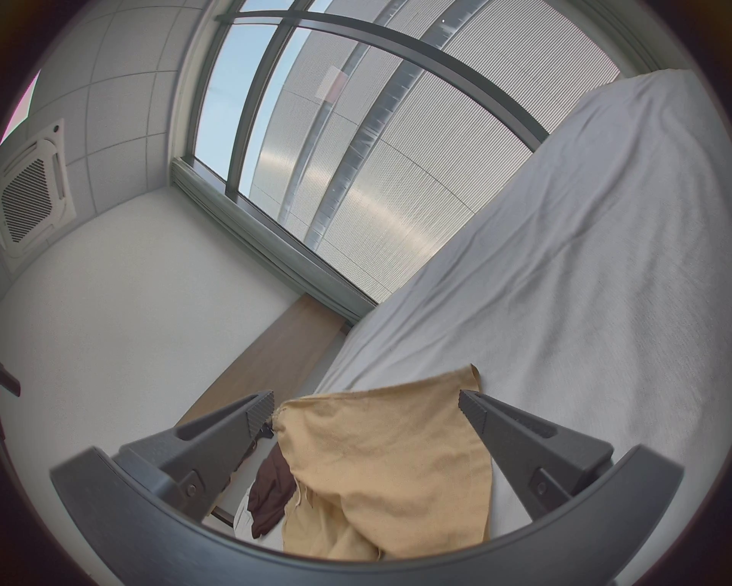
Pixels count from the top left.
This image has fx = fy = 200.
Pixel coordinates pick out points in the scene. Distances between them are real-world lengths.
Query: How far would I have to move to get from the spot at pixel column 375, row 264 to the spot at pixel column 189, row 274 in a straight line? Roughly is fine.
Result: About 1383 millimetres.
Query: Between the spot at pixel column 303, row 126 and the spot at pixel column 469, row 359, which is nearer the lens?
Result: The spot at pixel column 469, row 359.
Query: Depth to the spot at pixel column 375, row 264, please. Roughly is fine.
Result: About 1335 millimetres.
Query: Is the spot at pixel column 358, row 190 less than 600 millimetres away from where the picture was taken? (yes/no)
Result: No.
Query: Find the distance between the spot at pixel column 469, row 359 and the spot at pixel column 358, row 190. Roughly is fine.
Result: About 1125 millimetres.
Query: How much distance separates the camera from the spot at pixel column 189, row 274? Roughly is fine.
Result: About 1153 millimetres.
